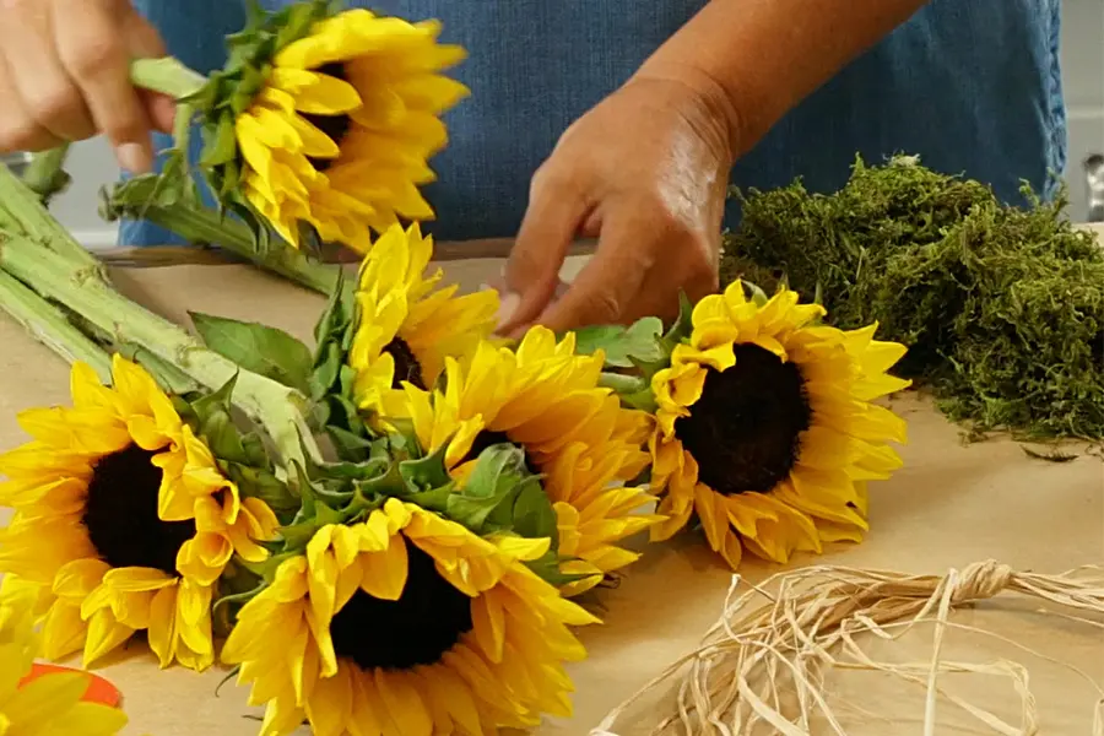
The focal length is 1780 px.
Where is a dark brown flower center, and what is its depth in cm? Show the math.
Position in the image: (747, 423)
Edges: (718, 492), (777, 356)
Apparent span = sqrt((777 - 718)^2 + (492 - 356)^2) = 148 px
Real span ≈ 6.8 cm
Distance = focal length * real span / apparent span = 1780 * 6.8 / 148 = 81.8 cm
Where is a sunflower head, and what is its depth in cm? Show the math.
Position in the image: (770, 423)
Edges: (766, 558), (780, 288)
Apparent span = sqrt((780 - 766)^2 + (558 - 288)^2) = 270 px
Real span ≈ 12.4 cm
Distance = focal length * real span / apparent span = 1780 * 12.4 / 270 = 81.7 cm
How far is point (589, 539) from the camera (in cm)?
73.8
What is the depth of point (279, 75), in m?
0.82
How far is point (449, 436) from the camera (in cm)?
69.5
